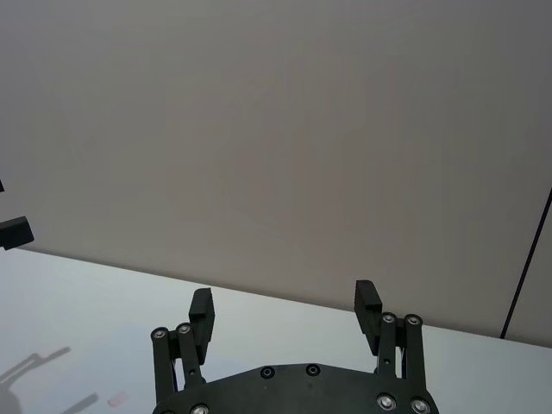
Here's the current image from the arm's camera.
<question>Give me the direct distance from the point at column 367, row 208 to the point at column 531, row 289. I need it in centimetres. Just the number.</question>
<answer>21.0</answer>
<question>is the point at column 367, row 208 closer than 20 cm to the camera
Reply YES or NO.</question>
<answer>NO.</answer>
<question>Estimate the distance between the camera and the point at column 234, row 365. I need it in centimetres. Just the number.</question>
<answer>38.7</answer>
